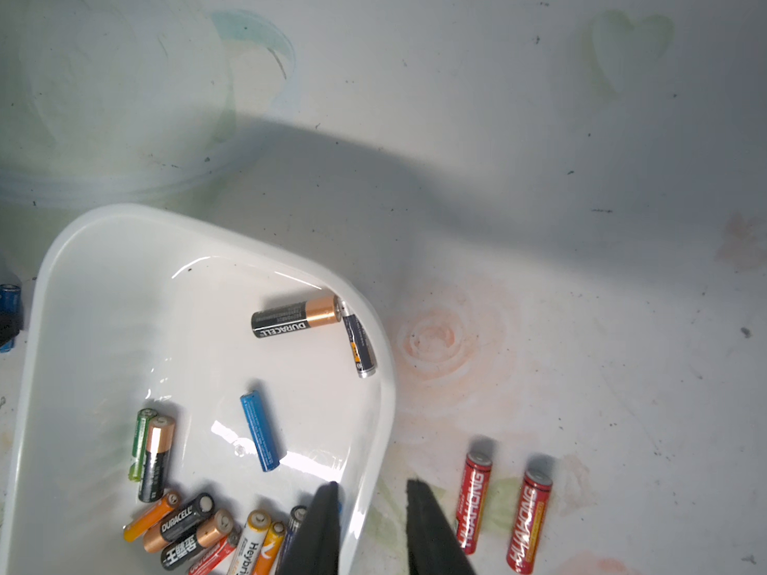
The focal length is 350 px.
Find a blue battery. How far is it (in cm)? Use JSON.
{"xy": [260, 428], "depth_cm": 20.5}
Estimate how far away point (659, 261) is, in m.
0.170
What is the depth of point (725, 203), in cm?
16.3
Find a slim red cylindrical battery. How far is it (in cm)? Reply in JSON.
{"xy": [537, 484], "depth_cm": 17.7}
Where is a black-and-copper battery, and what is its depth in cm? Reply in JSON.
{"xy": [163, 424], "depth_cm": 21.7}
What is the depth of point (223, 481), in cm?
22.3
